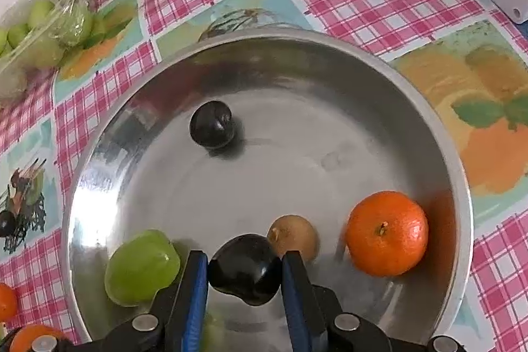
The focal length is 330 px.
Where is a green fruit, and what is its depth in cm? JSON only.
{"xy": [142, 273], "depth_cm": 16.8}
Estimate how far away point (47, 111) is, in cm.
28.8
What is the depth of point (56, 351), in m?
0.063
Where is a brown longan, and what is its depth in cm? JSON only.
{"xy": [293, 235], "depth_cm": 15.2}
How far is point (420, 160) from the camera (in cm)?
14.4
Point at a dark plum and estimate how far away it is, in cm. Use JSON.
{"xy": [245, 278], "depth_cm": 11.0}
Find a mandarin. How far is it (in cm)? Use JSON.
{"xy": [386, 232], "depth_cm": 12.7}
